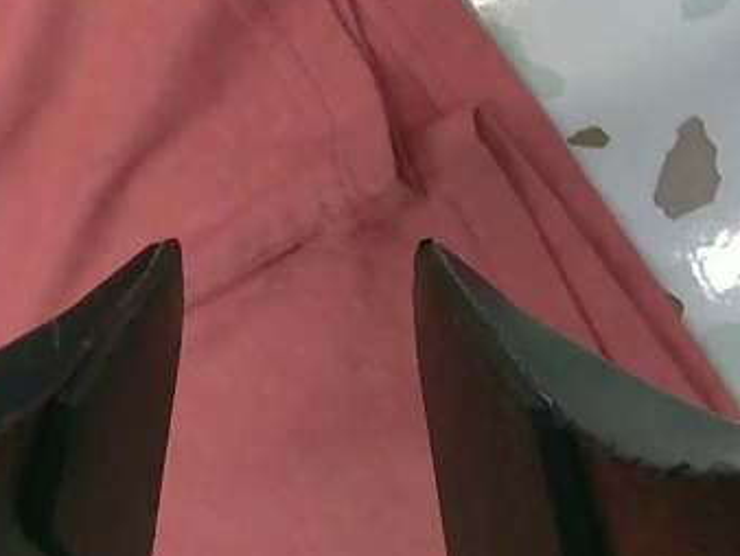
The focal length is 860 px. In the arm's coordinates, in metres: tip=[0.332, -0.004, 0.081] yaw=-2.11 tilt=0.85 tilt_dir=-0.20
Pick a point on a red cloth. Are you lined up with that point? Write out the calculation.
Red cloth: at (202, 40)
Where the gripper would land if lowered vertically: (393, 213)
Gap right in the image ~ -0.047 m
Gap up in the image ~ 0.042 m
Image right, in the arm's axes = (cos(yaw), sin(yaw)) = (cos(-2.11), sin(-2.11)) = (-0.513, -0.858)
Image up, in the arm's axes = (-sin(yaw), cos(yaw)) = (0.858, -0.513)
Move = gap right * image right + gap up * image up = -0.047 * (-0.513, -0.858) + 0.042 * (0.858, -0.513) = (0.060, 0.019) m
Target = tip + move = (0.332, -0.004) + (0.060, 0.019) = (0.392, 0.015) m
Distance to move = sqrt(0.060**2 + 0.019**2) = 0.063 m
Lined up (within 0.02 m)? 0.063 >= 0.02, so no
